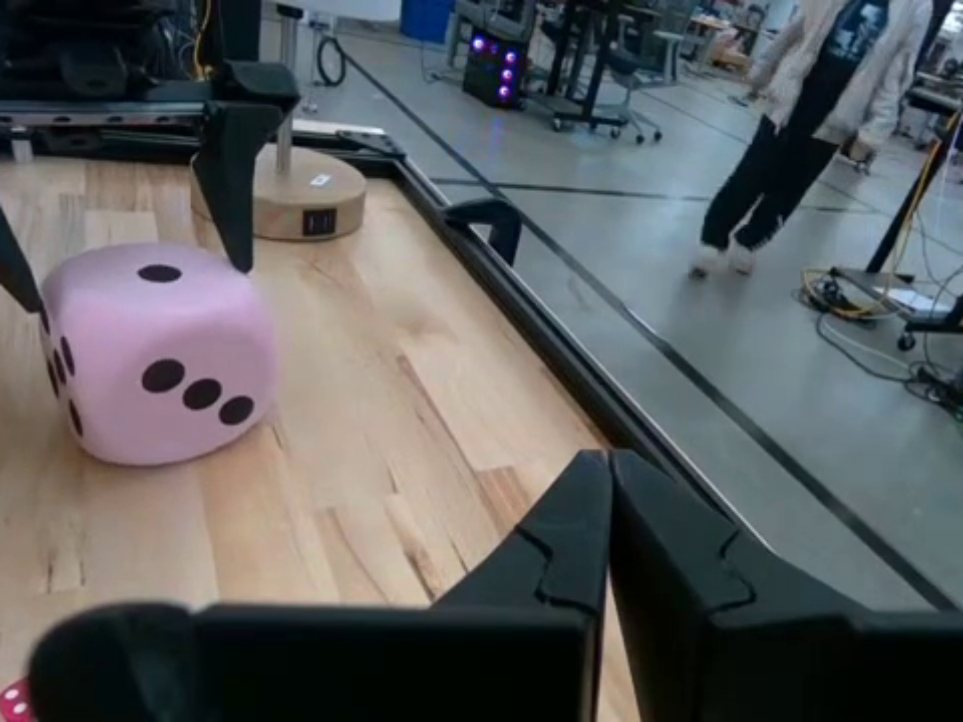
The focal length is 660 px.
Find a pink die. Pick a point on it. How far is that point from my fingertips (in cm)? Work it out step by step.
Where the fingertips would meet: pixel (609, 474), depth ≈ 10.9 cm
Pink die: pixel (157, 329), depth ≈ 26.3 cm
Ahead = object depth − fingertip depth = 26.3 − 10.9 = 15.4 cm
Right of the fingertips ≈ -16.8 cm
Down from the fingertips ≈ -3.2 cm
Total distance = √(ahead² + right² + down²) = √(15.4² + (-16.8)² + (-3.2)²) = 23.0 cm
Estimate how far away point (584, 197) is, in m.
3.65
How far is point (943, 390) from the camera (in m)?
2.62
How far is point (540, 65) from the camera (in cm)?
500.3
